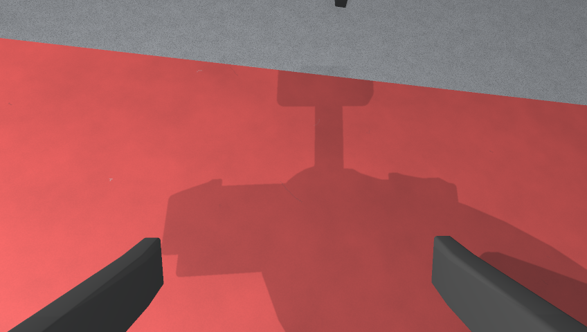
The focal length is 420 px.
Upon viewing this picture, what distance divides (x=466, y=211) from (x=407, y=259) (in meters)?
0.069

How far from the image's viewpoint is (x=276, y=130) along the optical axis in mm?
342

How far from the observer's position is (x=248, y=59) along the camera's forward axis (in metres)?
1.713

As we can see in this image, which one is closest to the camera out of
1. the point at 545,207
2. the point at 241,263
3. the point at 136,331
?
the point at 136,331

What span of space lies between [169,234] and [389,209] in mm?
159

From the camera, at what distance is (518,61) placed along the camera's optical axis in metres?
1.967

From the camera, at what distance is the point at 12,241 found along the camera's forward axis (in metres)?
0.260

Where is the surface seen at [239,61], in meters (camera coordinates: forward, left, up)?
(1.702, 0.218, 0.426)

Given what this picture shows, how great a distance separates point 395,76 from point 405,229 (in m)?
1.579

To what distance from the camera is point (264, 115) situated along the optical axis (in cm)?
34.9

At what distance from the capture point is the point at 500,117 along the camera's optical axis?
15.31 inches

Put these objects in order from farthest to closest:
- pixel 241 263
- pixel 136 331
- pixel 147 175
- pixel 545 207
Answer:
pixel 545 207 → pixel 147 175 → pixel 241 263 → pixel 136 331

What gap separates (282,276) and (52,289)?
138 millimetres

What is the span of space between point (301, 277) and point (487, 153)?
0.202 m

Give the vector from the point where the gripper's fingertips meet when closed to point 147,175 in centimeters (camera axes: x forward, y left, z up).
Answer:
(14.1, 10.6, 3.0)

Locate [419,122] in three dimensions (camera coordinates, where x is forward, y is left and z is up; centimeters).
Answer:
(37.1, -11.1, 3.9)

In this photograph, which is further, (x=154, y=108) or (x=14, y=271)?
(x=154, y=108)

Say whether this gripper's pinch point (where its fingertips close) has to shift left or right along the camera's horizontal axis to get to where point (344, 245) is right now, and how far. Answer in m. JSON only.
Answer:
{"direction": "right", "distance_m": 0.034}

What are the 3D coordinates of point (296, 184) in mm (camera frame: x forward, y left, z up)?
(315, -2, -14)

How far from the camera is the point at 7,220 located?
26.8cm

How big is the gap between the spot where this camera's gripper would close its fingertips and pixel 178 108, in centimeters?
22.0

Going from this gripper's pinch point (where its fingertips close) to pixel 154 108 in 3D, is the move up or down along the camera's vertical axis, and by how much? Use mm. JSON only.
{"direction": "up", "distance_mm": 82}

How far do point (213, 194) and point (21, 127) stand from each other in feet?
0.499

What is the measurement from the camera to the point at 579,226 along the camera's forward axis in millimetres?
329

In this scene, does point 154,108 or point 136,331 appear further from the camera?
point 154,108

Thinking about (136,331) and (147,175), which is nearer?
(136,331)

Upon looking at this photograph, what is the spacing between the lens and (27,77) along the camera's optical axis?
0.337 meters
